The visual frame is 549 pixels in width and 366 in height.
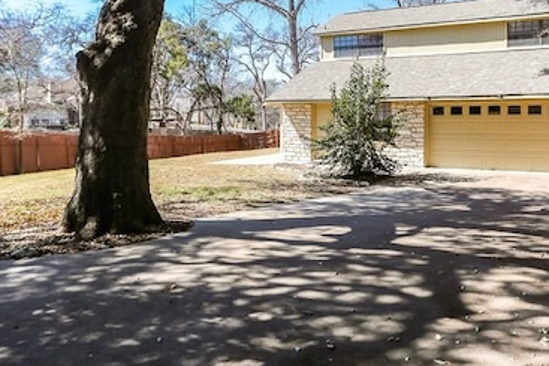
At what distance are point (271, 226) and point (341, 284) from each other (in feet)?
9.22

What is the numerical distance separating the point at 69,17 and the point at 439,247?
26040mm

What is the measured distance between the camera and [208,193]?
1106 centimetres

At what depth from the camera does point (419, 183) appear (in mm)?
12316

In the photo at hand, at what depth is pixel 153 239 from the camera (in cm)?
661

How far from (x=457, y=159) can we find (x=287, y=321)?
1329cm

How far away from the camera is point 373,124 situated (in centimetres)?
1281

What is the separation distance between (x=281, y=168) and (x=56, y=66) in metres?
19.1

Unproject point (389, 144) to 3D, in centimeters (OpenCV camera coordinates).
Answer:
(303, -102, 1304)

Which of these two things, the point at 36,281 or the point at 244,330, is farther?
the point at 36,281

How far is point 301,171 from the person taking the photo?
1562cm

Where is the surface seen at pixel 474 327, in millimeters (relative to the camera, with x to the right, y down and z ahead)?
(1393, 1001, 3493)

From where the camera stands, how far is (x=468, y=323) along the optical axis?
3.57m

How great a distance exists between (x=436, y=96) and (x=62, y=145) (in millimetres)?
13552

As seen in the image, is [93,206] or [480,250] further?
[93,206]

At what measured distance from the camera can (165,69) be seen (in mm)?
27161

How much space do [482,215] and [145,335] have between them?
5.76 m

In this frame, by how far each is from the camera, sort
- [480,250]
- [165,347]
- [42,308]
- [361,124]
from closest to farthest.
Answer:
[165,347], [42,308], [480,250], [361,124]

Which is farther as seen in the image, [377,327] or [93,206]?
[93,206]

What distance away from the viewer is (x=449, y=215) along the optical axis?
7778mm

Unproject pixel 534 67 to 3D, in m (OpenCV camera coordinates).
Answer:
(7.91, -3.48, 14.36)

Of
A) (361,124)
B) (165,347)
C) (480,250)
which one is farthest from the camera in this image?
(361,124)

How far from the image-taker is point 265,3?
97.2ft
